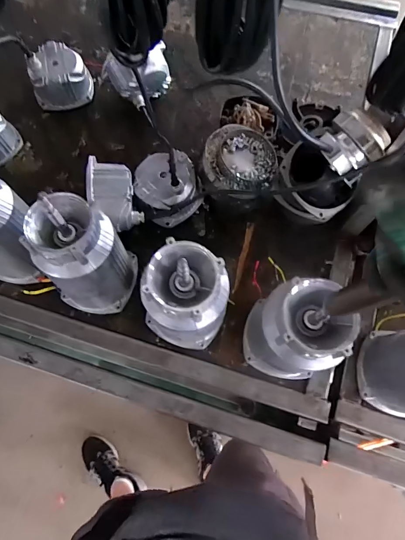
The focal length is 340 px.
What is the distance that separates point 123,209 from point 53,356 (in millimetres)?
290

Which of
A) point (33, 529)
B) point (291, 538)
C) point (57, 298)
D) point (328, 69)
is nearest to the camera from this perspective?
point (291, 538)

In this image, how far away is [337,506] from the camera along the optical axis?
1369 mm

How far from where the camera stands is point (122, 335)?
613 mm

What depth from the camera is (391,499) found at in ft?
4.23

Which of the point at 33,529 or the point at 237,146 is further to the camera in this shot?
the point at 33,529

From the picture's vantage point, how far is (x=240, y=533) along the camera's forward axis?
397 mm

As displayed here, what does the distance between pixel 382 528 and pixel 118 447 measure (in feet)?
3.44

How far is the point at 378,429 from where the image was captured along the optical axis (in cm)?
54.7

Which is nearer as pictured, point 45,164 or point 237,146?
point 237,146

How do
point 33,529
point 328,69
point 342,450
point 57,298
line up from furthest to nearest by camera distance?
point 33,529, point 328,69, point 57,298, point 342,450

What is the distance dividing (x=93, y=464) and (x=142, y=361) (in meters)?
0.88

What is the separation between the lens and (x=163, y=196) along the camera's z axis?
63.0 centimetres

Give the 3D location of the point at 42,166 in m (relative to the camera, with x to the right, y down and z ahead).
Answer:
(-0.346, -0.223, 0.731)

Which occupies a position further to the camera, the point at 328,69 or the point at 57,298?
the point at 328,69

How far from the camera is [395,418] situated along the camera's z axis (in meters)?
0.56

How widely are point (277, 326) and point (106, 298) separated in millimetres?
312

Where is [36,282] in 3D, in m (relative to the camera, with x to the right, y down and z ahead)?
(-0.319, 0.024, 0.647)

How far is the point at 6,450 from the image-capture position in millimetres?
1296

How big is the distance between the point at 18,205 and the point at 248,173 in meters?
0.39

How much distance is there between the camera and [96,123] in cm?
78.1

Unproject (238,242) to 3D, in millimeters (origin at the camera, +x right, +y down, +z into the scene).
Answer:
(70, -54, 669)

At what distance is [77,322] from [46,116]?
1.620ft
